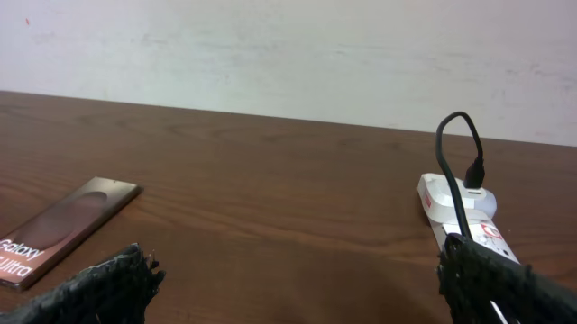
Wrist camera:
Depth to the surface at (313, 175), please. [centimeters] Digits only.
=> 43.1
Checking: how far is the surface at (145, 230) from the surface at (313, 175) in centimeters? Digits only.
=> 23.1
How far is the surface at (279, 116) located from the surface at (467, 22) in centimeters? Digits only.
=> 35.9
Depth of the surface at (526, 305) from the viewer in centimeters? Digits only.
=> 6.2
